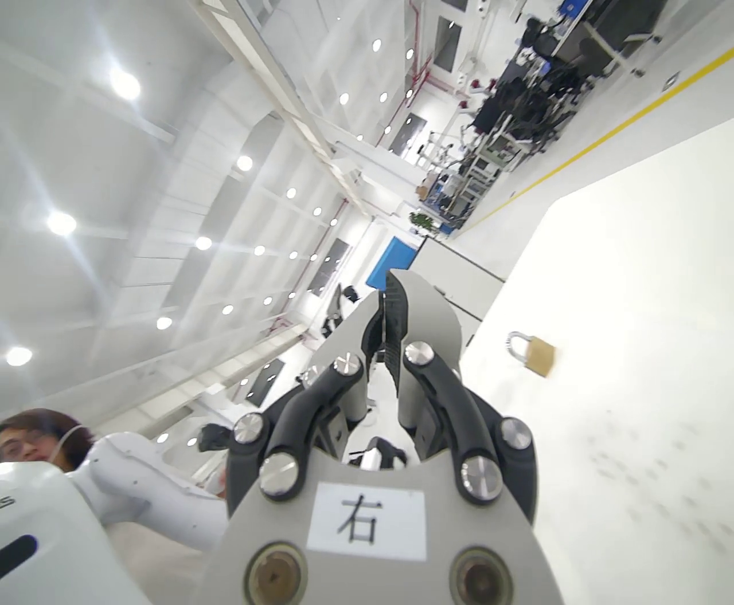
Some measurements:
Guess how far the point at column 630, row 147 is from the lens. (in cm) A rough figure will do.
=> Close to 179 centimeters.
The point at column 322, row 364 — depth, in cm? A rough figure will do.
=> I'd say 9 centimeters.
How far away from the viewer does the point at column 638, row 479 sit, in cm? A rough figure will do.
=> The depth is 17 centimeters.
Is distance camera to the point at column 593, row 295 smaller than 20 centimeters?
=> No
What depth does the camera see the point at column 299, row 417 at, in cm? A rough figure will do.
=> About 7 centimeters.
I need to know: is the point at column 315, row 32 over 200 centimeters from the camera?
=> Yes
